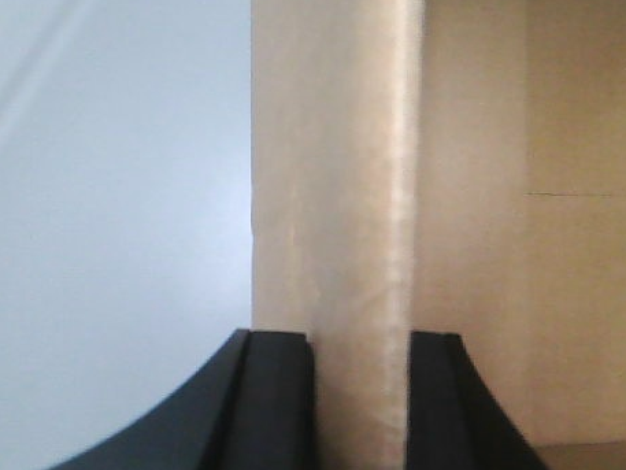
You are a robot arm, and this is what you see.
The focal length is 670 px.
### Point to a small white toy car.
Not visible

### At which pixel can you see any box wall, and how far away, in meters?
x=336, y=173, 0.108 meters

### How far off is the spot at pixel x=303, y=70 from whoever took this picture?
0.127 meters

